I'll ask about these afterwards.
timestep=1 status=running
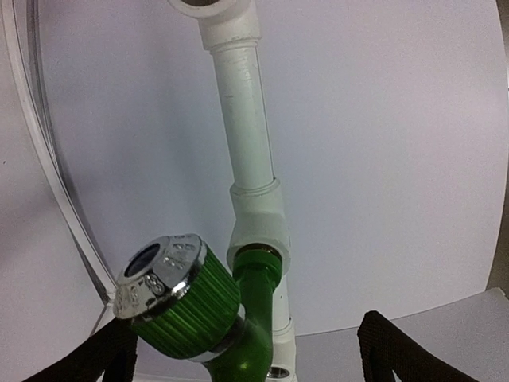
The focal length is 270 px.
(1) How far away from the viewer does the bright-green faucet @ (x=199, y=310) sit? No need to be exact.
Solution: ~0.08 metres
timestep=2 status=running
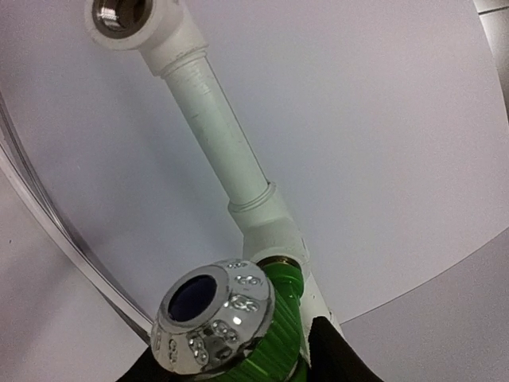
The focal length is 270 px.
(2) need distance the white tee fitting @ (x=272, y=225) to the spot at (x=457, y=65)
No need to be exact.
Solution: ~0.49 metres
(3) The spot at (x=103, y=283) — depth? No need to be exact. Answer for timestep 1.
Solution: ~0.51 metres
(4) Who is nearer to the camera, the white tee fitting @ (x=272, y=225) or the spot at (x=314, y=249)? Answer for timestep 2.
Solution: the white tee fitting @ (x=272, y=225)
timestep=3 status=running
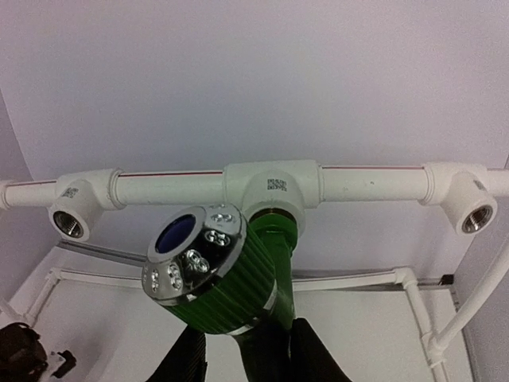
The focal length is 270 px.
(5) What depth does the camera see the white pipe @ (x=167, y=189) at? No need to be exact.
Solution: ~0.19 metres
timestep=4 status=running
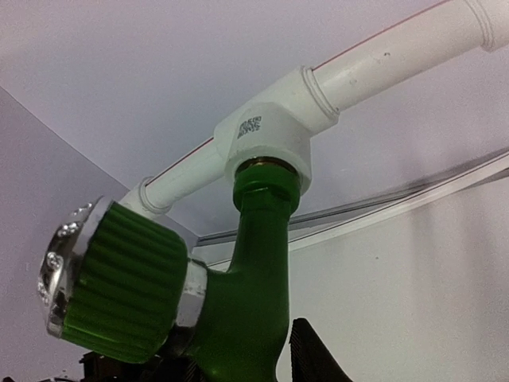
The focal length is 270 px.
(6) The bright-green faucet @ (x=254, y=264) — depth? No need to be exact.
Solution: ~0.08 metres
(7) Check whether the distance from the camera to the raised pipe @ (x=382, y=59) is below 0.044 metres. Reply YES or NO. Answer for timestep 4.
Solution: NO
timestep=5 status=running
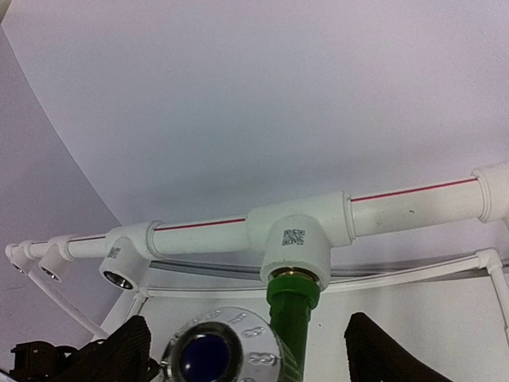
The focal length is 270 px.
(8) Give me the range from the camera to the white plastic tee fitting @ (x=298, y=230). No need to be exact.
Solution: ~0.14 metres
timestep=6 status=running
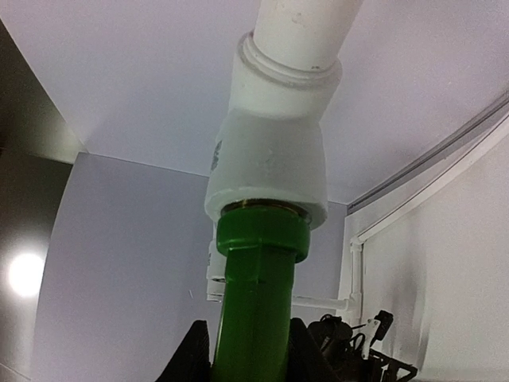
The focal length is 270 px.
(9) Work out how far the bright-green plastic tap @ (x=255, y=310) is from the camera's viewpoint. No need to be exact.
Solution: ~0.07 metres
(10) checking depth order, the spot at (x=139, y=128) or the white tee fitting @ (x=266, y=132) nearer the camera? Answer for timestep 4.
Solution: the white tee fitting @ (x=266, y=132)
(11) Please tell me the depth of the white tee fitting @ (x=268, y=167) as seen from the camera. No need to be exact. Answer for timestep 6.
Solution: ~0.07 metres
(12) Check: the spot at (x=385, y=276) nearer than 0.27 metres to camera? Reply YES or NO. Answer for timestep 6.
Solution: NO
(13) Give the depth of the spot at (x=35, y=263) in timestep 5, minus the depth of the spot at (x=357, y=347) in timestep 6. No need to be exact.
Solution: -0.06 metres
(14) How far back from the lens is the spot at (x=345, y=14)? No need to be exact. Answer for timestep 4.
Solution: ~0.28 metres
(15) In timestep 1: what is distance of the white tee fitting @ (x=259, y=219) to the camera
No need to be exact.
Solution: ~0.16 metres
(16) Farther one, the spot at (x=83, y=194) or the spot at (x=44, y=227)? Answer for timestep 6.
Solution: the spot at (x=44, y=227)
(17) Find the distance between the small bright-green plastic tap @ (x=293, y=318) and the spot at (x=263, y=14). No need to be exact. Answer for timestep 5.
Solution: ~0.36 metres
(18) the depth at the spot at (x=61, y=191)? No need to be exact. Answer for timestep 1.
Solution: ~0.42 metres
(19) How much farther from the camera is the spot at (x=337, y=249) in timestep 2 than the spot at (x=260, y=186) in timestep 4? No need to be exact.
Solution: 0.37 metres
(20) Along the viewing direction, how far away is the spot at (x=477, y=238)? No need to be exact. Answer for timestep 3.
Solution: ~0.44 metres
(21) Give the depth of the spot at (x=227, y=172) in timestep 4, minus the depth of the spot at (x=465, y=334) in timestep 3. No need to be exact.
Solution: -0.26 metres
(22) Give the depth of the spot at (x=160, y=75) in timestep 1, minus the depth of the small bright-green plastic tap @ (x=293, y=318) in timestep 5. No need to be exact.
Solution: 0.28 metres
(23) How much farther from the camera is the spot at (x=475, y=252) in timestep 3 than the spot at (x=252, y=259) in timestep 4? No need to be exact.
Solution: 0.35 metres
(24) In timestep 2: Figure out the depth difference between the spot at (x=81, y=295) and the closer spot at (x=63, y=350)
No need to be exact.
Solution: ~0.10 metres
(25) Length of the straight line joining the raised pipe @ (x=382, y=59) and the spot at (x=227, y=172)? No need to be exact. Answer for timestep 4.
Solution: ~0.08 metres
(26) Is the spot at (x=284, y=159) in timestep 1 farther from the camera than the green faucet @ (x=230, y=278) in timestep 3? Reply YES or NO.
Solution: YES
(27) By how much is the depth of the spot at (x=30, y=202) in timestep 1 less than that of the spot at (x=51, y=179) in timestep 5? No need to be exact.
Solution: 0.30 metres
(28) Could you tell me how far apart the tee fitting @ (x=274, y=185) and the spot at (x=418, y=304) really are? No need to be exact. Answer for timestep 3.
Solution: ~0.50 metres
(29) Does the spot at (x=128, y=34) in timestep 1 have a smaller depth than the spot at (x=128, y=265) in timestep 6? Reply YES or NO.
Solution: YES
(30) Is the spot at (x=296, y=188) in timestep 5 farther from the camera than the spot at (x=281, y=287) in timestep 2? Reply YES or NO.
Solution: YES
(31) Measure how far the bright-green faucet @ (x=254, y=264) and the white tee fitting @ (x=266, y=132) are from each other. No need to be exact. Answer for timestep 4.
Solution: ~0.05 metres
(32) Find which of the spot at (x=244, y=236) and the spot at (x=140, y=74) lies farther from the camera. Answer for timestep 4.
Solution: the spot at (x=140, y=74)
